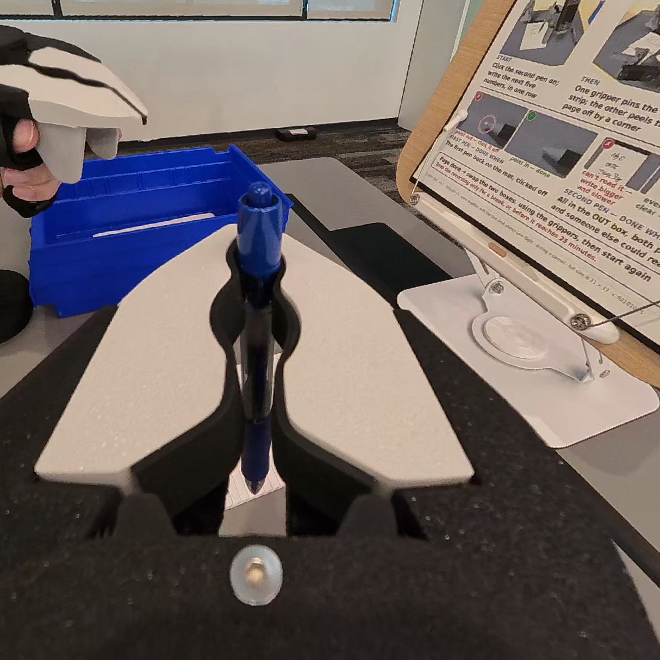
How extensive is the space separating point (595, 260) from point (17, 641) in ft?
1.226

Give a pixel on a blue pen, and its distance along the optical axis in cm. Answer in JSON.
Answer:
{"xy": [257, 319], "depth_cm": 11.8}

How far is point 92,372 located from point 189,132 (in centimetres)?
315.6

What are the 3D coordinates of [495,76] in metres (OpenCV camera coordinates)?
(0.147, -0.236, 0.402)

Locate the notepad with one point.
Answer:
[268,484]

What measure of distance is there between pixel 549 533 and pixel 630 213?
1.075 feet

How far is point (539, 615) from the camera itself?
55 millimetres

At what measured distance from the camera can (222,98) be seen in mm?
2718

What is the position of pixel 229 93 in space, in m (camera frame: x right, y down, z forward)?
(-0.703, -1.637, 2.716)

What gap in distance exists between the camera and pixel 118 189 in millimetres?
559

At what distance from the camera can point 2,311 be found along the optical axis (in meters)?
0.415

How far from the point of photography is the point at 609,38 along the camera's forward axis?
1.094 feet

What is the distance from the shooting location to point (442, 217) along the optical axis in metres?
0.417

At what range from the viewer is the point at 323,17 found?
278.7 cm

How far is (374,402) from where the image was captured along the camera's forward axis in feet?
0.257

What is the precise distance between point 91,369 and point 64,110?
0.194m
